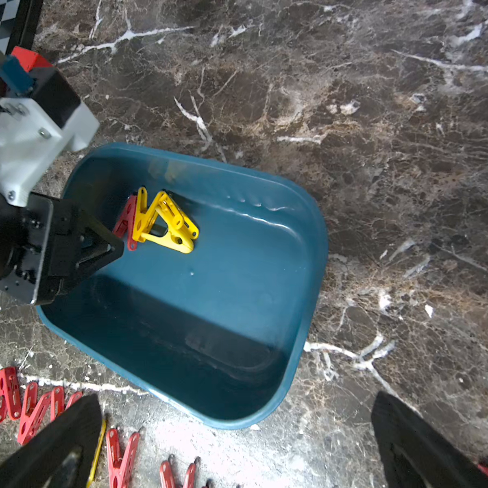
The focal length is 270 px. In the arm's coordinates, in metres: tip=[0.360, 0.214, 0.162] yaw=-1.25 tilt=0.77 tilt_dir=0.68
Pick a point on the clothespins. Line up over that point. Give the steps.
Clothespins: at (143, 230)
Going straight down, the gripper lands at: (289, 360)
Offset right in the picture ≈ -0.144 m
Offset up in the picture ≈ 0.112 m
Picture right, in the arm's axes = (cos(yaw), sin(yaw)) = (cos(-1.25), sin(-1.25)) = (0.315, -0.949)
Picture up, in the arm's axes = (-sin(yaw), cos(yaw)) = (0.949, 0.315)
Move = offset right × picture right + offset up × picture up = -0.144 × (0.315, -0.949) + 0.112 × (0.949, 0.315) = (0.061, 0.172) m
New position = tip + move = (0.360, 0.214) + (0.061, 0.172) = (0.421, 0.386) m
Distance to move = √(0.061² + 0.172²) = 0.182 m
Lined up already (within 0.02 m)? 0.182 ≥ 0.02, so no
